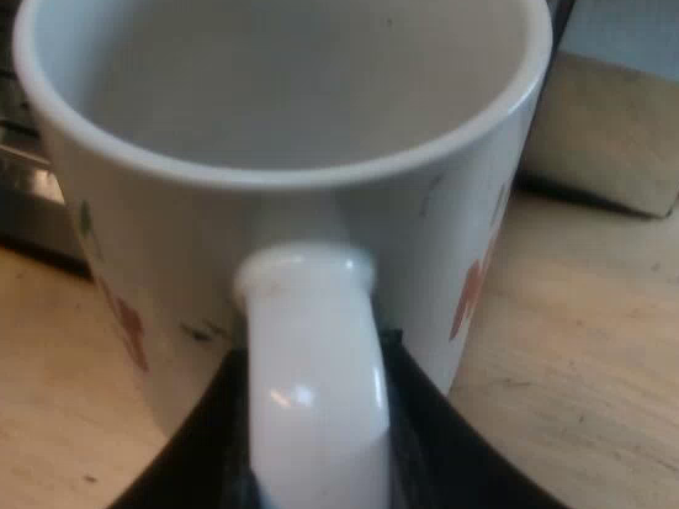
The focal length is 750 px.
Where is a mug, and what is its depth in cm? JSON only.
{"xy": [284, 118], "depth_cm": 17.1}
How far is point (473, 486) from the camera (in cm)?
6.6
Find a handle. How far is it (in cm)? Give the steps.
Location: (319, 413)
Endpoints: (249, 391), (383, 380)
Size in pixels = sqrt((383 - 249)^2 + (391 - 380)^2) = 134 px
True size: about 1.5 cm
Distance from the camera = focal length * true size / size in pixels = 750 * 1.5 / 134 = 8.4 cm
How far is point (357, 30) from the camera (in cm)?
15.7
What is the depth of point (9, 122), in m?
0.334
